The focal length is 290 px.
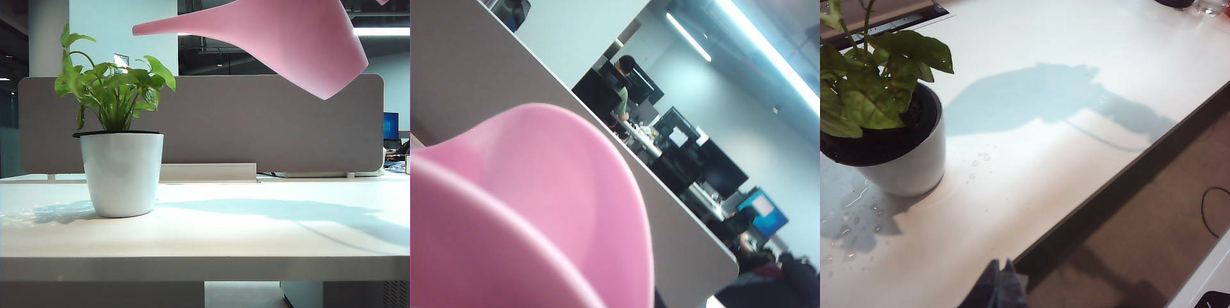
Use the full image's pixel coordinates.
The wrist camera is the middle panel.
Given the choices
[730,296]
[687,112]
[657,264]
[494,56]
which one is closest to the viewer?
[494,56]

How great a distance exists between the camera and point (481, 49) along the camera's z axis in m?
0.582

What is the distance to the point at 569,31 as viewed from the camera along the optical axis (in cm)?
177.1

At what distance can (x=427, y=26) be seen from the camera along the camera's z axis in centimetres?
58.4

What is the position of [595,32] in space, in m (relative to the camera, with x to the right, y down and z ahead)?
(-0.153, -0.791, 1.919)

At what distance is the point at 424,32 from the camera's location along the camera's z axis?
58.8 cm

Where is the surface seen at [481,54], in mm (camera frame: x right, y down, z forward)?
(-275, -197, 584)

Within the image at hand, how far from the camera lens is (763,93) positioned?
477.1cm

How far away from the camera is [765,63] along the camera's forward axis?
4.190 m

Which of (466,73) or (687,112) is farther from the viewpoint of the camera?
(687,112)

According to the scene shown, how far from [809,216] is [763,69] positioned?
2207 mm

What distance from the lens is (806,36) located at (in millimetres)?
3139

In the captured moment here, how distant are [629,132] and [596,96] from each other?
882mm

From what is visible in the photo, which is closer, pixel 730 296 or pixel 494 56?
pixel 494 56

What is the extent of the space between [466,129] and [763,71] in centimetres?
464.3

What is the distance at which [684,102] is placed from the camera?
516.1cm

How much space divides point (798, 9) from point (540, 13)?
270.0cm
